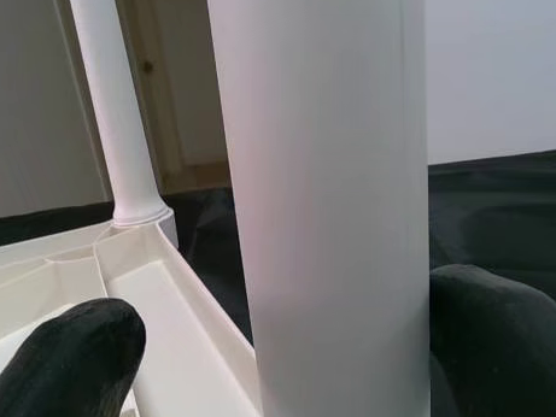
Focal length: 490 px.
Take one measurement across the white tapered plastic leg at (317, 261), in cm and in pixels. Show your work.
Actual size ~ 3.2 cm
Edge pixels: (245, 266), (427, 254)
Apparent size = sqrt((427 - 245)**2 + (266 - 254)**2) = 182 px
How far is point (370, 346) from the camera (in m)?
0.08
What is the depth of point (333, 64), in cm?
6.9
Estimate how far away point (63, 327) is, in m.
0.08
